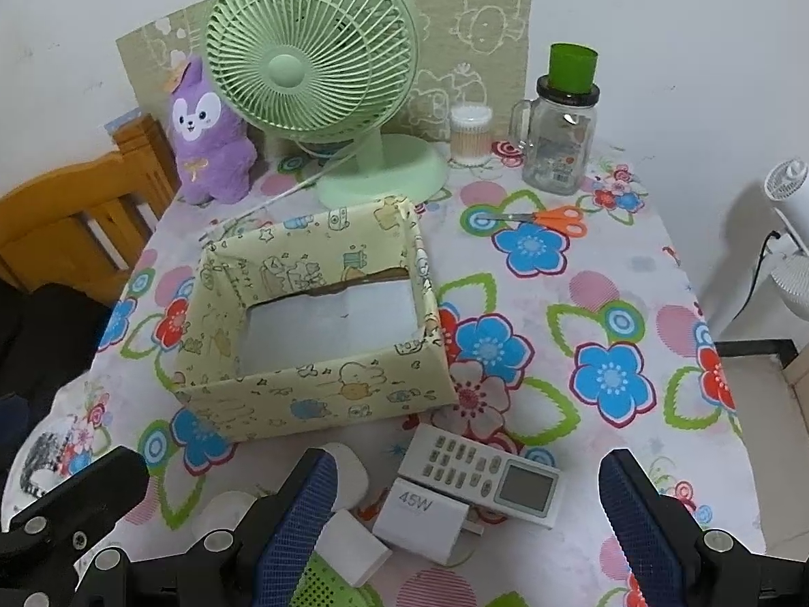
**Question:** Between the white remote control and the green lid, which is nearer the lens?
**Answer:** Comparing the green lid and the white remote control, the smaller distance from the camera belongs to the white remote control.

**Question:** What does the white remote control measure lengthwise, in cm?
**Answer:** The object referred to as the white remote control is roughly 12.0 centimetres long.

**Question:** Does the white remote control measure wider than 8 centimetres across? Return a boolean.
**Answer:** false

